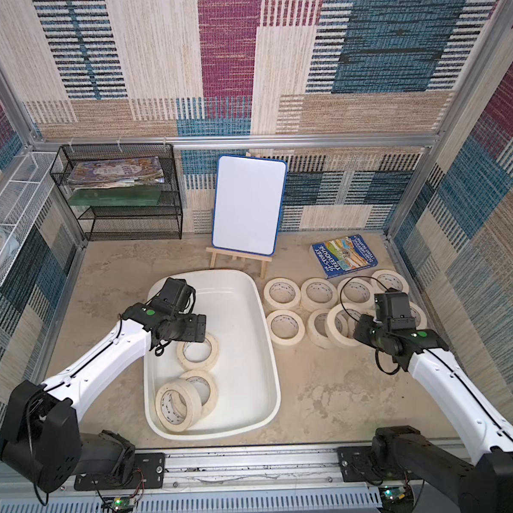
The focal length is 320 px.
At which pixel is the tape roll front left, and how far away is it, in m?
(178, 408), 0.804 m
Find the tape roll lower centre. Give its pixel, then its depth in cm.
(209, 406), 81.2 cm
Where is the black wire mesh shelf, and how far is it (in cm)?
(120, 191), 106.2 cm
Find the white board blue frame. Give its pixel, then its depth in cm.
(249, 193), 99.6 cm
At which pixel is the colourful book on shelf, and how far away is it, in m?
(133, 170), 0.876 m
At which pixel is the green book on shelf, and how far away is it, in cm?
(92, 197), 100.8 cm
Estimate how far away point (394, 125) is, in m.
0.961
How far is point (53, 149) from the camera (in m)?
0.952
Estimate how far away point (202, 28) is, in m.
0.754
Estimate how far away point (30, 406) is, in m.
0.449
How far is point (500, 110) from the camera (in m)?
0.775
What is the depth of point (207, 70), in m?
0.826
